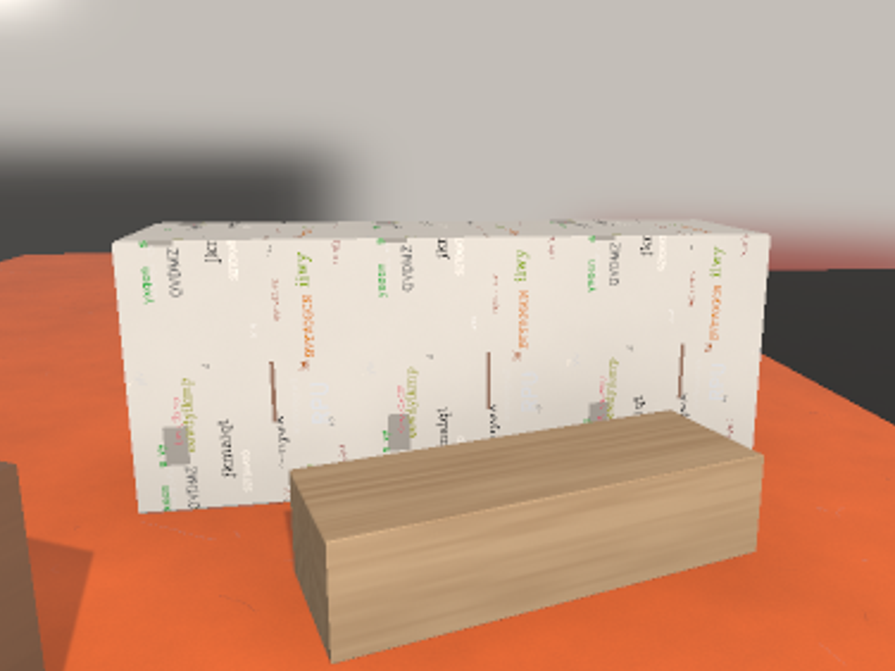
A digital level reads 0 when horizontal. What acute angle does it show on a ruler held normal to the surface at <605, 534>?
0 deg.
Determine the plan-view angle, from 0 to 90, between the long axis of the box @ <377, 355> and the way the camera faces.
83 deg.
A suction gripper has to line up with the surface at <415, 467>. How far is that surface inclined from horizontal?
0 deg.
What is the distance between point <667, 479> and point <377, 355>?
100 mm.
